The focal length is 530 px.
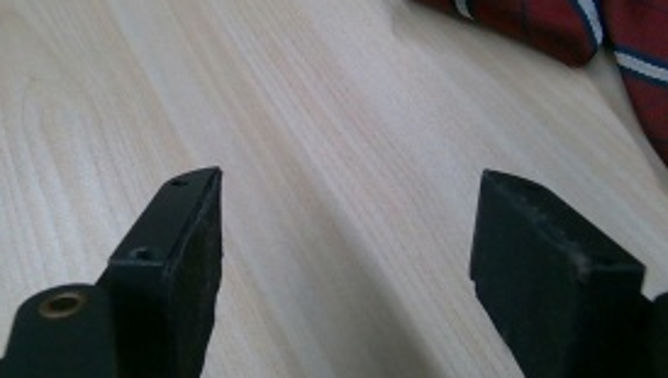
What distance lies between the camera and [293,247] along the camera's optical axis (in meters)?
0.154

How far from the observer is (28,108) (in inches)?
6.92

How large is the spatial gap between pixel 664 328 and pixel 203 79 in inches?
5.81

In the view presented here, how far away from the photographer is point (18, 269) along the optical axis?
0.155 m

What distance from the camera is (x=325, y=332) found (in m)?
0.145

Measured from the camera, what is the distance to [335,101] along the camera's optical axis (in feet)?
0.558

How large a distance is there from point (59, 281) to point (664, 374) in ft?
0.488

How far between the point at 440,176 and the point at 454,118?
0.020 metres

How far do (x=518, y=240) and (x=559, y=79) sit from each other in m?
0.101

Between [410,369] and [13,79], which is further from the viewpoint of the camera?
[13,79]

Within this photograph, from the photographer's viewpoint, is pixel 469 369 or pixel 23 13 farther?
pixel 23 13

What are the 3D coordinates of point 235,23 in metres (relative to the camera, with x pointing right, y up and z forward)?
(-0.035, 0.059, 0.184)

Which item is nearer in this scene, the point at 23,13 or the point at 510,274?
the point at 510,274

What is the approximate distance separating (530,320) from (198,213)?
2.12 inches

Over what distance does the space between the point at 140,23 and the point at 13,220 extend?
81mm

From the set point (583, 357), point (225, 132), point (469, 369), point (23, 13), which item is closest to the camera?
point (583, 357)

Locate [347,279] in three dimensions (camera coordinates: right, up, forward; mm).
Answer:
(3, -25, 150)

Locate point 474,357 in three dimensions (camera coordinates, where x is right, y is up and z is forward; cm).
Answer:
(3.6, -4.3, 14.1)

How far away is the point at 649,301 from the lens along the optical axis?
72 mm

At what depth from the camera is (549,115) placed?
164 mm

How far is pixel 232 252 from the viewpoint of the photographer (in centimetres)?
15.4

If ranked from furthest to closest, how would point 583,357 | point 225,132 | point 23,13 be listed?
point 23,13, point 225,132, point 583,357

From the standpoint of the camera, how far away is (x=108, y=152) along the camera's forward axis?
16.8 centimetres
